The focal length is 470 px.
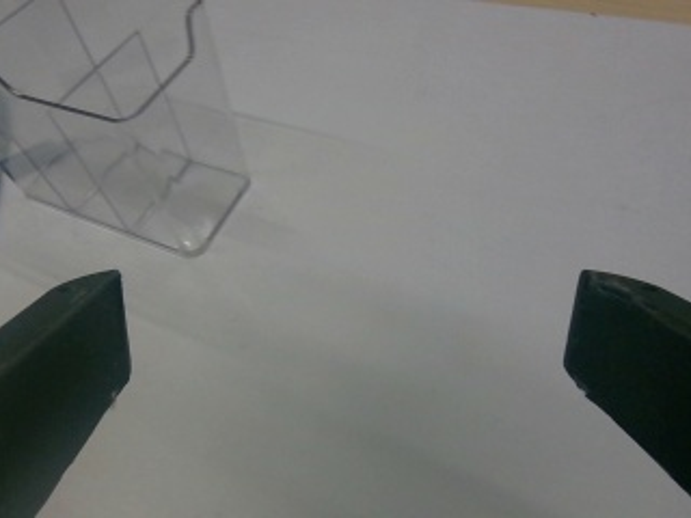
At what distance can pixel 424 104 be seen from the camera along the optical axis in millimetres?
286

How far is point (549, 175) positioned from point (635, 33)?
0.144 m

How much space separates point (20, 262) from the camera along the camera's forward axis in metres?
0.232

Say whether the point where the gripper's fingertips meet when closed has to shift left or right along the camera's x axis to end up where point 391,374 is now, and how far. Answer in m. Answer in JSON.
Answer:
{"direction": "right", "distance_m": 0.020}

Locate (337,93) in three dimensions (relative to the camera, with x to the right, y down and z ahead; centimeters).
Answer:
(-0.5, -10.4, 29.6)

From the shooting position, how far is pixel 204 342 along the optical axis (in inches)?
7.99

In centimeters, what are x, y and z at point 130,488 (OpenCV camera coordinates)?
(-8.1, 8.7, 17.0)

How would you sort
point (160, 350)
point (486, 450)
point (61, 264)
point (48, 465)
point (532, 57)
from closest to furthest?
point (48, 465) < point (486, 450) < point (160, 350) < point (61, 264) < point (532, 57)

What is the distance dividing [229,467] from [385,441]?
0.196 ft

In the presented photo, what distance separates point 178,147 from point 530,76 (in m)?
0.221

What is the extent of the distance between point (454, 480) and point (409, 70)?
24.1cm

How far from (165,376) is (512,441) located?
0.140m

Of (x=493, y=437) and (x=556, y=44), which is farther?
(x=556, y=44)

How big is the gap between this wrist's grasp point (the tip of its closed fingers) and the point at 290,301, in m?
0.104

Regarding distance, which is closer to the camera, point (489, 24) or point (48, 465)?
point (48, 465)

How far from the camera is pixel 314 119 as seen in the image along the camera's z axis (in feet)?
0.929

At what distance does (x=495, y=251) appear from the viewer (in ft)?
0.740

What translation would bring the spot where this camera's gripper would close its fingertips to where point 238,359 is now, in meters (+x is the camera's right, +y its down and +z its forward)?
(-0.044, 0.037, 0.086)

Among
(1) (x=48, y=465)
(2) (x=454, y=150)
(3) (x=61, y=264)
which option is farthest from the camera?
(2) (x=454, y=150)

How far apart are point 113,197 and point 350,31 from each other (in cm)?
21.6

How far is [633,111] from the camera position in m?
0.274

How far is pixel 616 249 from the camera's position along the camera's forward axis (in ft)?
0.736

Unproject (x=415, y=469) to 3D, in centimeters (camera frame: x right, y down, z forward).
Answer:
(2.5, 7.7, 17.4)

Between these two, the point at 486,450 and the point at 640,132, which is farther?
the point at 640,132

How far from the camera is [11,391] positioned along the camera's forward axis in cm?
5.7

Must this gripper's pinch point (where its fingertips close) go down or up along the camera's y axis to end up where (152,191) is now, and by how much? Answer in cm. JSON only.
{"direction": "up", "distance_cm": 3.5}

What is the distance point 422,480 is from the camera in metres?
0.172
